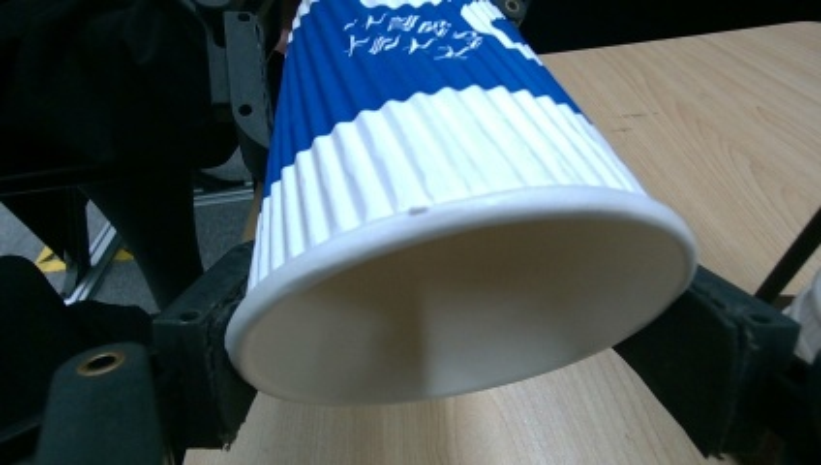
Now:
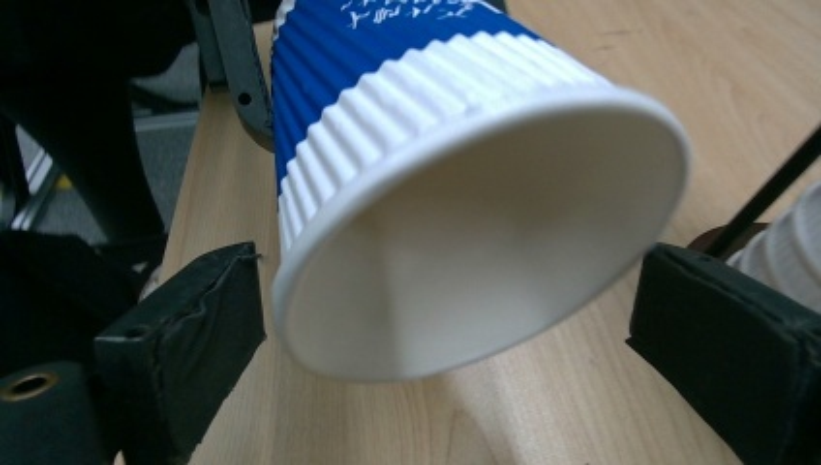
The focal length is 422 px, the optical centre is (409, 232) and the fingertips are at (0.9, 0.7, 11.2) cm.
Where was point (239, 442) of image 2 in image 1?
out of view
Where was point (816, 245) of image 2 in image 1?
out of view
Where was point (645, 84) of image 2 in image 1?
[664, 162]
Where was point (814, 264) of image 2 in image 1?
out of view
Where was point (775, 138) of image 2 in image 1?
[799, 210]
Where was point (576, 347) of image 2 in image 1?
[610, 423]
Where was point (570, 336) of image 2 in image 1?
[603, 409]
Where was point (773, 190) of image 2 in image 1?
[794, 262]
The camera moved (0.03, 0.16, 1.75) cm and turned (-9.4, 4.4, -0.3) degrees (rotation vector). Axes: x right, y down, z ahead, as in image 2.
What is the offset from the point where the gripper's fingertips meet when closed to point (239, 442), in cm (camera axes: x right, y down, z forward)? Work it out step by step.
Match in image 1: out of view, so can't triangulate
Depth by eye ~ 15.6 cm
Right of the camera ~ -6.4 cm
Down from the camera ~ 7.9 cm
From the fingertips = (right, down, depth) - fingertips = (-6.4, 7.9, 15.6) - (0.9, 0.7, 11.2) = (-7.3, 7.2, 4.4) cm
Would closing now pinch that exact spot? no
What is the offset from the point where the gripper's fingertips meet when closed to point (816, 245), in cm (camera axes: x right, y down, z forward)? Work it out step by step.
Match in image 1: out of view, so can't triangulate
Depth by eye ~ 13.1 cm
Right of the camera = (x - centre x) * depth / focal length = (816 - 409) * 13.1 / 422 = 12.6 cm
Down from the camera = (y - centre y) * depth / focal length = (245 - 232) * 13.1 / 422 = 0.4 cm
From the fingertips = (right, down, depth) - fingertips = (12.6, 0.4, 13.1) - (0.9, 0.7, 11.2) = (11.7, -0.3, 1.9) cm
Would closing now pinch that exact spot? no
